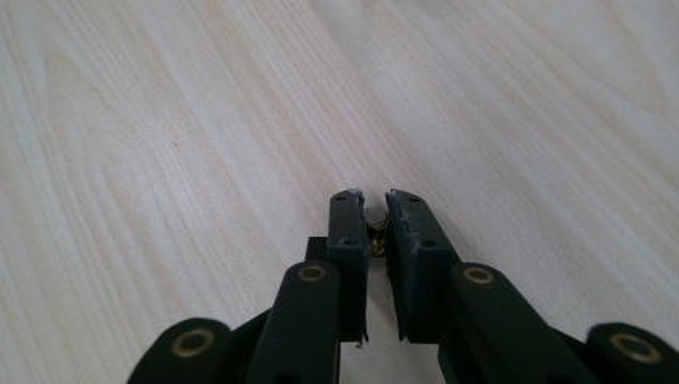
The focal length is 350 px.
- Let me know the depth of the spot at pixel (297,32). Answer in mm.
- ~127 millimeters.
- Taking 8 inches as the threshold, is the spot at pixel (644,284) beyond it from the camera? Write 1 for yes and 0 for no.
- 0
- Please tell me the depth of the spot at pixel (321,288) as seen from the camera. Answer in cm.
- ~6.5 centimeters.
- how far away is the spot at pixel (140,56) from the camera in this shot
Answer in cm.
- ~13.0 centimeters.
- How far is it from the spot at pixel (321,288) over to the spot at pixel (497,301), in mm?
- ~31 millimeters.
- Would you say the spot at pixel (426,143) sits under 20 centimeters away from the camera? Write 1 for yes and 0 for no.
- 1
